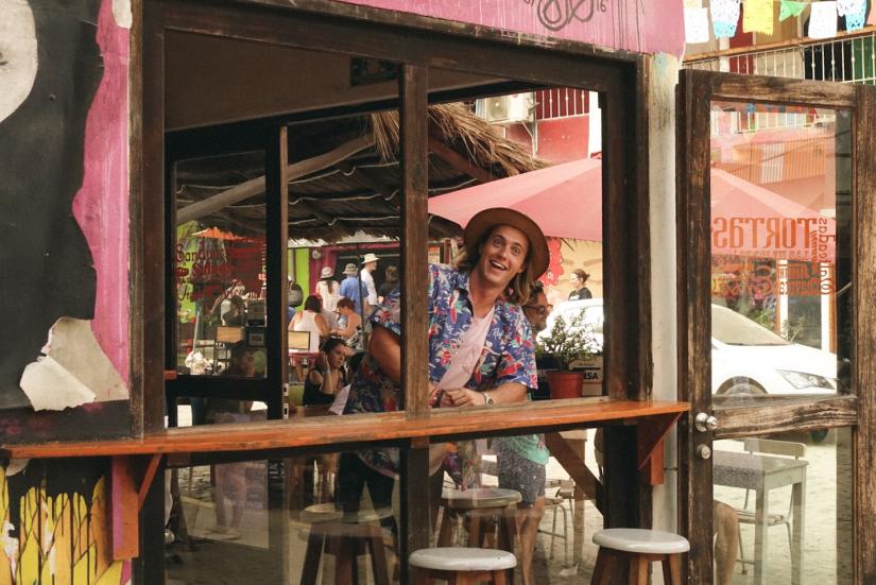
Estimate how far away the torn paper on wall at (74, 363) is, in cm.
339.1
